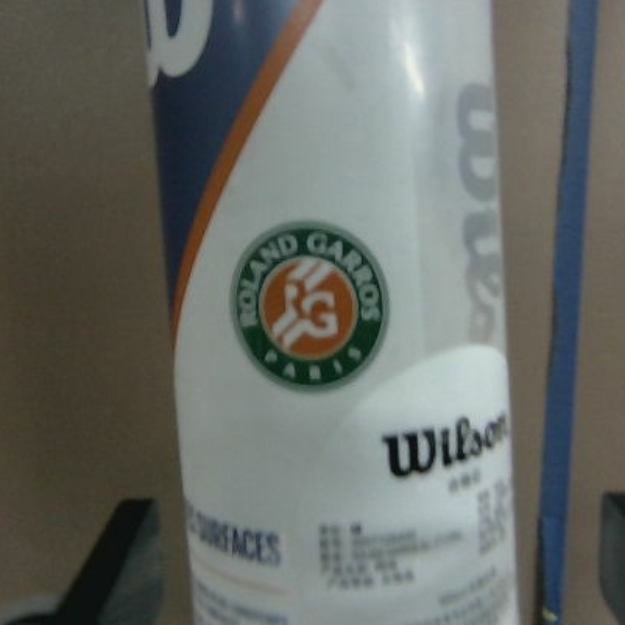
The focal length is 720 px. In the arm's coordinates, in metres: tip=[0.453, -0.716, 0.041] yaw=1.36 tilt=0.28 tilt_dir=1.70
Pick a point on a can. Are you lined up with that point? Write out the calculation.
Can: at (320, 5)
Going straight down, the gripper lands at: (375, 513)
Gap right in the image ~ -0.020 m
Gap up in the image ~ 0.098 m
Image right, in the arm's axes = (cos(yaw), sin(yaw)) = (cos(1.36), sin(1.36)) = (0.209, 0.978)
Image up, in the arm's axes = (-sin(yaw), cos(yaw)) = (-0.978, 0.209)
Move = gap right * image right + gap up * image up = -0.020 * (0.209, 0.978) + 0.098 * (-0.978, 0.209) = (-0.100, 0.001) m
Goal = tip + move = (0.453, -0.716) + (-0.100, 0.001) = (0.353, -0.715) m
Length of the move = sqrt((-0.100)**2 + 0.001**2) = 0.100 m
Lined up (within 0.02 m)? 0.100 >= 0.02, so no
